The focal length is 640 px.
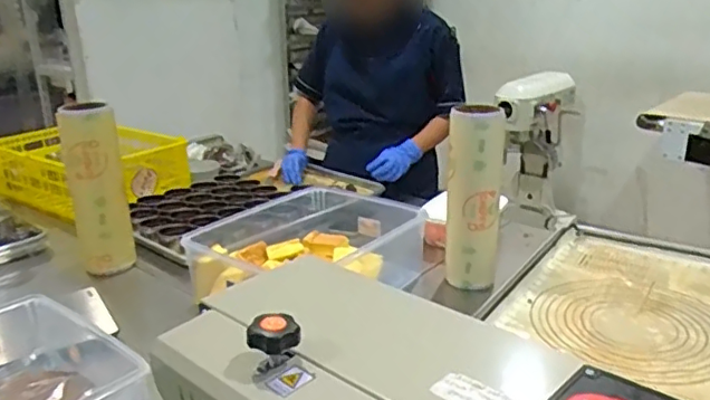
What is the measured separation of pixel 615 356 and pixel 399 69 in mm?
1025

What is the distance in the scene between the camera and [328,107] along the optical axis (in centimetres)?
187.5

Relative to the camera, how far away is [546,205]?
2857 mm

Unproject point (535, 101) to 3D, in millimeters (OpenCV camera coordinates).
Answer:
(743, -407, 2645)

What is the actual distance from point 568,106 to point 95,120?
7.040 ft

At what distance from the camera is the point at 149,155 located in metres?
1.621

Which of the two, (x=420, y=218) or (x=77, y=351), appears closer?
(x=77, y=351)

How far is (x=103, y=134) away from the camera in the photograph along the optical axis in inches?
45.37

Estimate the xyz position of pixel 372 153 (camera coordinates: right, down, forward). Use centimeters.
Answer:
(4.8, -12.8, 177.2)

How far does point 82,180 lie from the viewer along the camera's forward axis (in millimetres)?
1170

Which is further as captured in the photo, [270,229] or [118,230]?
[270,229]

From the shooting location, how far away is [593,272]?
117.1 centimetres

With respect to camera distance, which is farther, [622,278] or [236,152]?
[236,152]

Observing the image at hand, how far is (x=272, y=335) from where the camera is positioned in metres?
0.460

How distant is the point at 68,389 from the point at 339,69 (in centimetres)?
124.8

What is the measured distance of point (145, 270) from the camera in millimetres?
1250

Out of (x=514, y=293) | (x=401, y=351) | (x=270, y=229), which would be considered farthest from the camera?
(x=270, y=229)

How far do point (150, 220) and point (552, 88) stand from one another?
1.878 metres

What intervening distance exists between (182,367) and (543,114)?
2.382 metres

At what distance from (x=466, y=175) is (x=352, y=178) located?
2.213 feet

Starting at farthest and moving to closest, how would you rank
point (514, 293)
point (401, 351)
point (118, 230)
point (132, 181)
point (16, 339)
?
point (132, 181), point (118, 230), point (514, 293), point (16, 339), point (401, 351)

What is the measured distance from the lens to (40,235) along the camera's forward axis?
1285mm

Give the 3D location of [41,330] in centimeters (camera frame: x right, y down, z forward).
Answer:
(-43.5, 18.1, 89.1)
